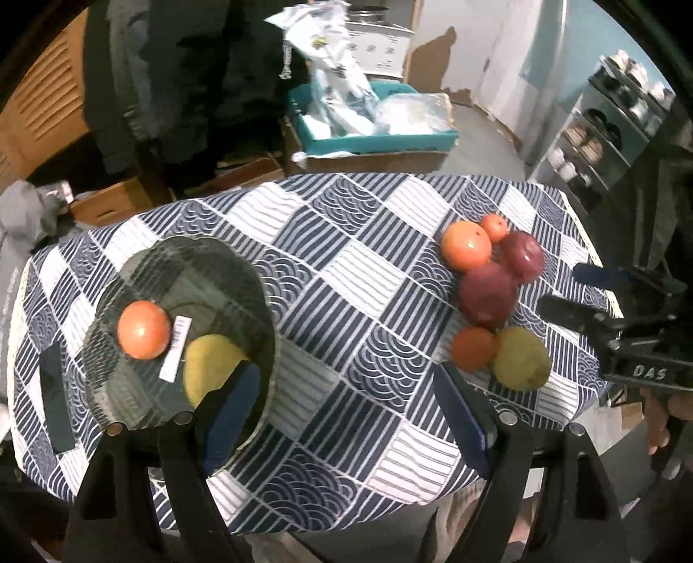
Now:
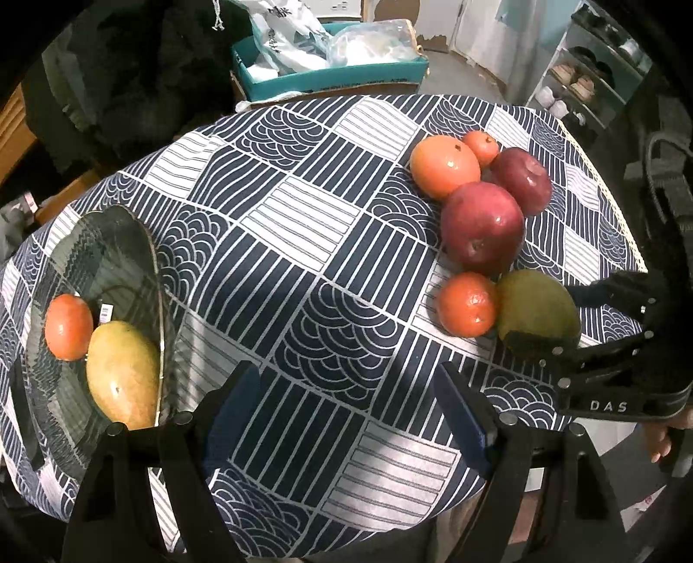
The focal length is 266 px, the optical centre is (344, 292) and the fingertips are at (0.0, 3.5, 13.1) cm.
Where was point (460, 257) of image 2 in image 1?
[471, 316]
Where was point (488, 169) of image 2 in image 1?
[498, 245]
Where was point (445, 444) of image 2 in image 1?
[452, 442]
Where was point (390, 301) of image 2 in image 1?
[421, 342]
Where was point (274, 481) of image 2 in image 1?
[337, 461]
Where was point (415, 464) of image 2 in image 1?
[432, 455]
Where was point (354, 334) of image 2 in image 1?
[396, 363]
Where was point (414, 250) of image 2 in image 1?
[439, 307]
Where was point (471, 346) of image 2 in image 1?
[473, 377]
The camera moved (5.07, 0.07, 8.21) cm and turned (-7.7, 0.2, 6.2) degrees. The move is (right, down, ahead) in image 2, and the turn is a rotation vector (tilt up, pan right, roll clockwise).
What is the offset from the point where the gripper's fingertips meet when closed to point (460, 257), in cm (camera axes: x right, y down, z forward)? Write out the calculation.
Same point in image 1: (471, 316)
Lens distortion: too large to triangulate
Depth by eye ≈ 18.4 cm
Right of the camera ≈ 8.6 cm
Down from the camera ≈ -2.5 cm
Offset = (right, down, depth) − fingertips = (8.6, -2.5, 18.4) − (0.0, 3.5, 13.1) = (8.6, -6.0, 5.3) cm
Would closing now pinch that exact spot? no
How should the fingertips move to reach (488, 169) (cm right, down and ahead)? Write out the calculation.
Same point in image 1: (498, 245)
Lens distortion: too large to triangulate
Depth by eye ≈ 23.4 cm
Right of the camera ≈ 15.5 cm
Down from the camera ≈ -13.3 cm
Offset = (right, down, depth) − fingertips = (15.5, -13.3, 23.4) − (0.0, 3.5, 13.1) = (15.5, -16.8, 10.3) cm
Would closing now pinch that exact spot? no
